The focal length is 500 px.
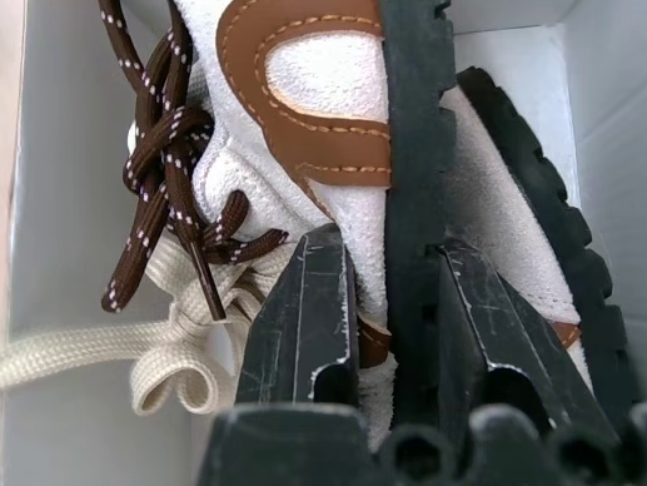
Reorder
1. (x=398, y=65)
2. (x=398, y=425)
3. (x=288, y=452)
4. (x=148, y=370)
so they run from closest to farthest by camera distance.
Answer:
(x=288, y=452) → (x=398, y=65) → (x=398, y=425) → (x=148, y=370)

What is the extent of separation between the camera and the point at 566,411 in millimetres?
60

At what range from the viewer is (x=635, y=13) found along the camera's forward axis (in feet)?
0.380

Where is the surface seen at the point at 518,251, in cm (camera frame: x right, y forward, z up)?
(3.9, 9.8, -0.2)

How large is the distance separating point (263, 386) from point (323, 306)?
1.5 centimetres

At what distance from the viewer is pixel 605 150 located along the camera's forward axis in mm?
140

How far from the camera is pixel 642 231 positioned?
0.124m

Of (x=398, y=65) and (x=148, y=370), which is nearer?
(x=398, y=65)

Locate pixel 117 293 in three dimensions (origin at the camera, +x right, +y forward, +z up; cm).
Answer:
(-5.0, 12.3, -1.2)

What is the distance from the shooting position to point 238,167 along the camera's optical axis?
4.36 inches

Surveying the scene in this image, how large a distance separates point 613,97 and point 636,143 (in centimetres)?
1.7

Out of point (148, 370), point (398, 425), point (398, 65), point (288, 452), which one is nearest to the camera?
point (288, 452)

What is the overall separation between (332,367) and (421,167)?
0.123 ft

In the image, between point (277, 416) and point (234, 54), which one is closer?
point (277, 416)

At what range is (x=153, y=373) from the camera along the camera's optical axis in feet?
0.408

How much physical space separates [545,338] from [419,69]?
0.150 feet

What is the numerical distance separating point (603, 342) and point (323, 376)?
0.074 metres

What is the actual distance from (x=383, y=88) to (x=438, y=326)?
4.3 centimetres

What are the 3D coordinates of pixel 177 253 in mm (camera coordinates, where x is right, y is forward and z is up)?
(-36, 126, -3)

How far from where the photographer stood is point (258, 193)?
11.2cm

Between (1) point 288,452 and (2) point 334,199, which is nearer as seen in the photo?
(1) point 288,452

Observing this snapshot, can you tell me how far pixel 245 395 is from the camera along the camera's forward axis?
0.064m

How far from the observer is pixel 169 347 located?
0.128 metres
